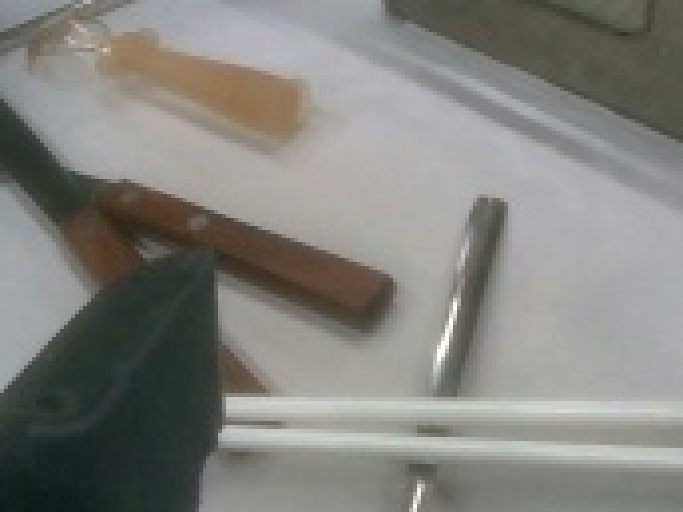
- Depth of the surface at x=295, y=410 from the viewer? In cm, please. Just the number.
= 20.9
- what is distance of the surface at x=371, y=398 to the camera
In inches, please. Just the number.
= 8.2
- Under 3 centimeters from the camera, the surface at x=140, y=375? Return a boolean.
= False
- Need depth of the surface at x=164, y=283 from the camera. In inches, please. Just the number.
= 3.6
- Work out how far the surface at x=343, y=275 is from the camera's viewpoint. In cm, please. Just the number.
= 22.9
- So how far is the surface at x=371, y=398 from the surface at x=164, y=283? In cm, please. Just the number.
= 12.4
